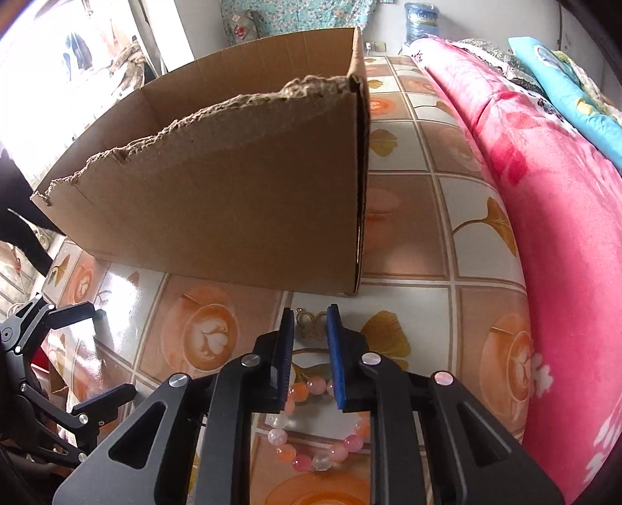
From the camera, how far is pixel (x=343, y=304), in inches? 5.2
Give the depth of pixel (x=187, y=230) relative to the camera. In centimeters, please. 9.9
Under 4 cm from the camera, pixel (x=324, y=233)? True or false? False
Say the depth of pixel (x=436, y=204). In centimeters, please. 15.4
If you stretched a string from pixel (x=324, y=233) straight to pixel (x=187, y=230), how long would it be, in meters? 0.063
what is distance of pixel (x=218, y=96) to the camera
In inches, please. 9.2
